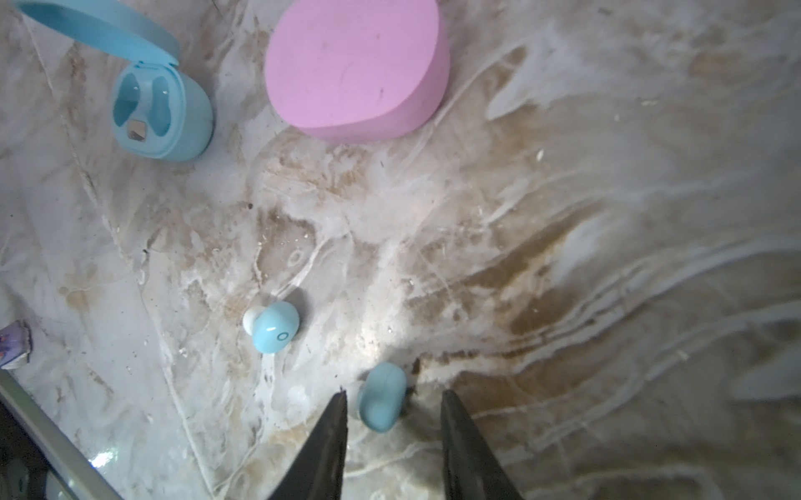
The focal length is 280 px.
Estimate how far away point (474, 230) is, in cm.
9.2
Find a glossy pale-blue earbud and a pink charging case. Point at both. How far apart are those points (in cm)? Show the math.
Glossy pale-blue earbud: at (271, 323), depth: about 11.0 cm
Pink charging case: at (357, 59), depth: about 7.8 cm
Gap across the image: about 8.6 cm
Depth gap = 11.0 - 7.8 = 3.2 cm
Distance = sqrt(gap across the image^2 + depth gap^2) = sqrt(8.6^2 + 3.2^2) = 9.2 cm
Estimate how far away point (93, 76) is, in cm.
18.1
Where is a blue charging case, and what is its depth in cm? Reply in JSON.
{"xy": [162, 117], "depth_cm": 12.9}
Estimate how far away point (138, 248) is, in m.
0.166
